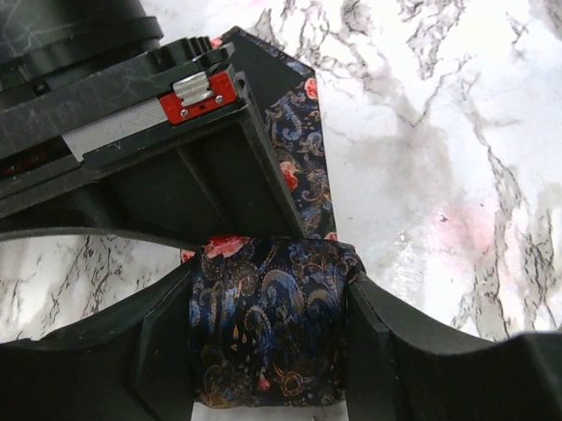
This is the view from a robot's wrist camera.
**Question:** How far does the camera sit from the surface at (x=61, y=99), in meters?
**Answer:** around 0.096 meters

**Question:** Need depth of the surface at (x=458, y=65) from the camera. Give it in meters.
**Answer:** around 0.211 meters

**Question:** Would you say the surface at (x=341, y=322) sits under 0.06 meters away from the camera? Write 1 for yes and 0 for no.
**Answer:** 0

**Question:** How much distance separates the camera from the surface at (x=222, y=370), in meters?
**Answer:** around 0.114 meters

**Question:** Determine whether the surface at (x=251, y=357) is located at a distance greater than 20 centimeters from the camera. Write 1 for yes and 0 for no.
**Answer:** 0

